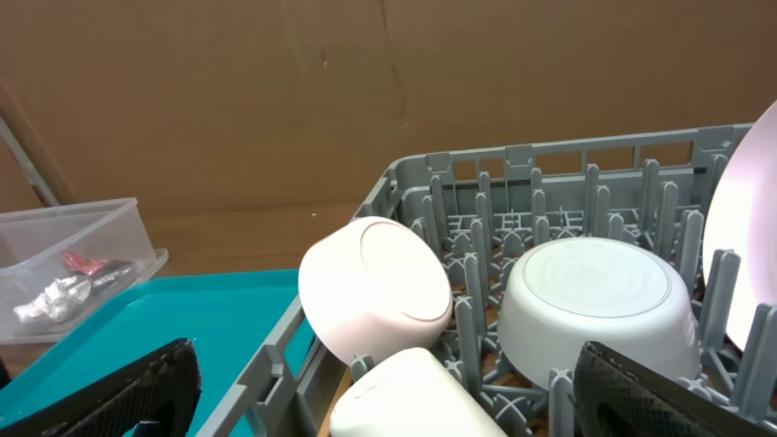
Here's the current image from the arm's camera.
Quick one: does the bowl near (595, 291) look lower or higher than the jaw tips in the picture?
higher
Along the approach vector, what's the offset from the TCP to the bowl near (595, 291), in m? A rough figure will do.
0.12 m
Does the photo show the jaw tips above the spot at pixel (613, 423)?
yes
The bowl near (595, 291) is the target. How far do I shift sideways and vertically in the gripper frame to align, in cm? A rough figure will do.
right by 12 cm, then down by 6 cm
